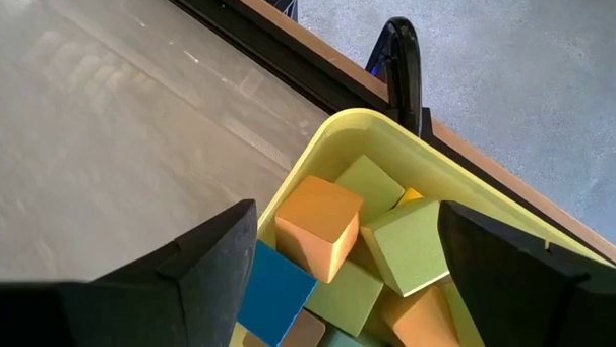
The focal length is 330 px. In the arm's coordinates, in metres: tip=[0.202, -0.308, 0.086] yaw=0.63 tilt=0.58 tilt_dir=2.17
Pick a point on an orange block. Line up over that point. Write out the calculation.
Orange block: pixel (317, 214)
Going straight down, the gripper lands at: (337, 224)
Offset right in the picture ≈ -0.008 m
Offset up in the picture ≈ 0.004 m
Picture right, in the arm's axes = (cos(yaw), sin(yaw)) = (cos(0.63), sin(0.63)) = (0.808, 0.589)
Picture up, in the arm's axes = (-sin(yaw), cos(yaw)) = (-0.589, 0.808)
Move = offset right · picture right + offset up · picture up = -0.008 · (0.808, 0.589) + 0.004 · (-0.589, 0.808) = (-0.009, -0.001) m
Target = tip + move = (0.202, -0.308) + (-0.009, -0.001) = (0.193, -0.309) m
Distance to move = √((-0.009)² + (-0.001)²) = 0.009 m
Already lined up (within 0.02 m)? 0.009 < 0.02, so yes
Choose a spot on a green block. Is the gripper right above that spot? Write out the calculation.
Green block: pixel (342, 300)
Going straight down, the gripper lands at: (337, 224)
Offset right in the picture ≈ 0.004 m
Offset up in the picture ≈ -0.034 m
Picture right, in the arm's axes = (cos(yaw), sin(yaw)) = (cos(0.63), sin(0.63)) = (0.808, 0.589)
Picture up, in the arm's axes = (-sin(yaw), cos(yaw)) = (-0.589, 0.808)
Move = offset right · picture right + offset up · picture up = 0.004 · (0.808, 0.589) + (-0.034) · (-0.589, 0.808) = (0.023, -0.025) m
Target = tip + move = (0.202, -0.308) + (0.023, -0.025) = (0.225, -0.333) m
Distance to move = √(0.023² + (-0.025)²) = 0.034 m
Lined up (within 0.02 m)? 0.034 ≥ 0.02, so no
